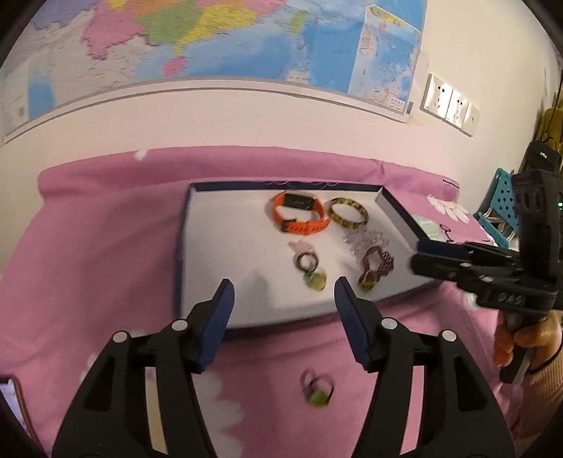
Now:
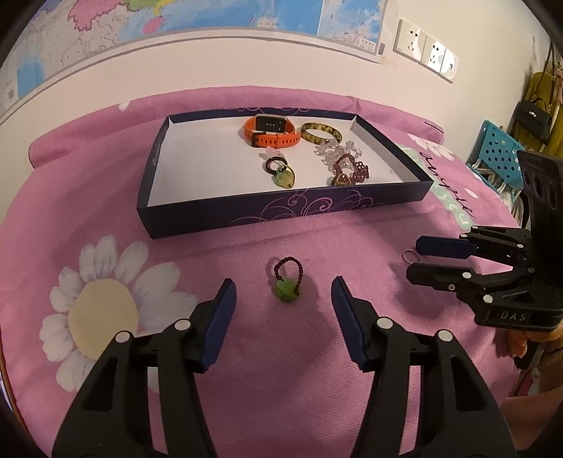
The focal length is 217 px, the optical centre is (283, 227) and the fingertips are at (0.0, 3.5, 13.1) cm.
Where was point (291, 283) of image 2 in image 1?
[324, 396]
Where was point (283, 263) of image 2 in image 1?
[317, 380]
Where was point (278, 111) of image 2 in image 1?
[306, 185]
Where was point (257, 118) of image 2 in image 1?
[285, 196]
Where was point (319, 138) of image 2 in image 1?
[347, 222]
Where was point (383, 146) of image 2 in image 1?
[406, 225]
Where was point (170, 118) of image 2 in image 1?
[194, 186]
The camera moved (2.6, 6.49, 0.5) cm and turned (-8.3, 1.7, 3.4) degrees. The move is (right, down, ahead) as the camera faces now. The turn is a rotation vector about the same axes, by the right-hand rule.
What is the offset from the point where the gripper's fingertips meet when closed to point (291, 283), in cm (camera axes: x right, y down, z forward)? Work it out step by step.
Match in image 1: (324, 396)
Lens distortion: too large to triangulate
Depth ≈ 13.2 cm
Right of the camera = (x - centre x) * depth / focal length = (291 - 283) * 13.2 / 217 = 0.5 cm
Down from the camera = (y - centre y) * depth / focal length = (283 - 227) * 13.2 / 217 = 3.4 cm
Offset = (right, down, depth) - fingertips = (0.5, 3.4, 13.2) - (0.0, 3.5, 13.1) = (0.5, -0.1, 0.1) cm
Would closing now pinch that exact spot? yes
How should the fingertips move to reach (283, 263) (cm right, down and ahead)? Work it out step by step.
Match in image 1: (317, 380)
Lens distortion: too large to triangulate
Depth ≈ 14.7 cm
Right of the camera = (x - centre x) * depth / focal length = (283 - 283) * 14.7 / 217 = 0.0 cm
Down from the camera = (y - centre y) * depth / focal length = (263 - 227) * 14.7 / 217 = 2.4 cm
Offset = (right, down, depth) - fingertips = (0.0, 2.4, 14.7) - (0.0, 3.5, 13.1) = (0.0, -1.1, 1.6) cm
Would closing now pinch that exact spot? no
